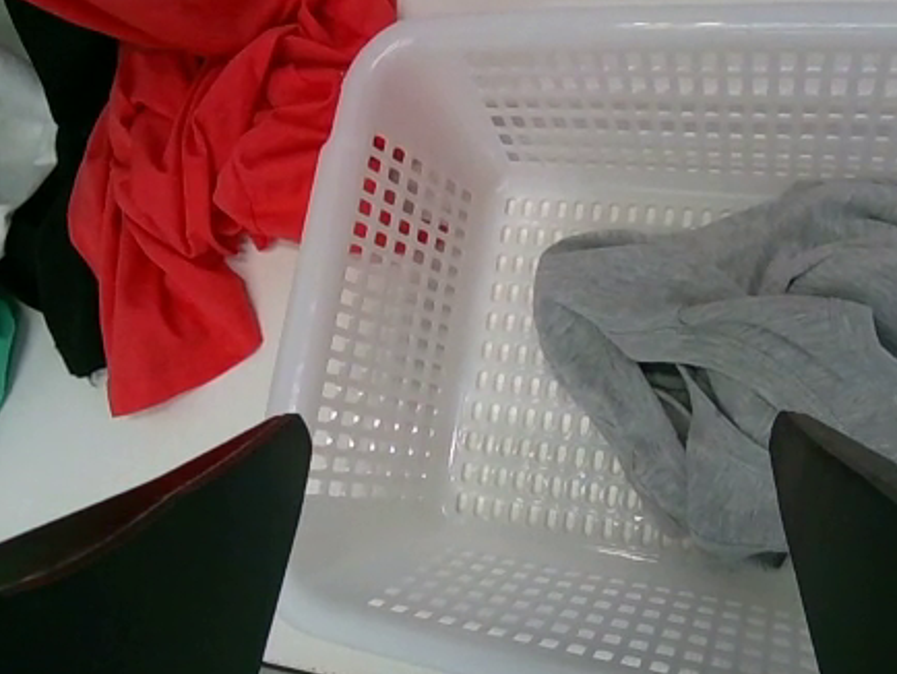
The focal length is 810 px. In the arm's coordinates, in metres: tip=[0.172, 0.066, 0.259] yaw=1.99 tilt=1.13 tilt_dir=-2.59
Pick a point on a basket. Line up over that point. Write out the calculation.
Basket: pixel (707, 23)
Going straight down, the gripper lands at: (670, 486)
Gap right in the image: about 0.027 m
Gap up in the image: about 0.177 m
Image right, in the arm's axes = (cos(yaw), sin(yaw)) = (cos(1.99), sin(1.99)) = (-0.407, 0.913)
Image up, in the arm's axes = (-sin(yaw), cos(yaw)) = (-0.913, -0.407)
Move = gap right * image right + gap up * image up = 0.027 * (-0.407, 0.913) + 0.177 * (-0.913, -0.407) = (-0.173, -0.047) m
Target = tip + move = (0.172, 0.066) + (-0.173, -0.047) = (-0.001, 0.019) m
Length of the move = sqrt((-0.173)^2 + (-0.047)^2) = 0.179 m
Already lined up (within 0.02 m)? 0.179 >= 0.02, so no
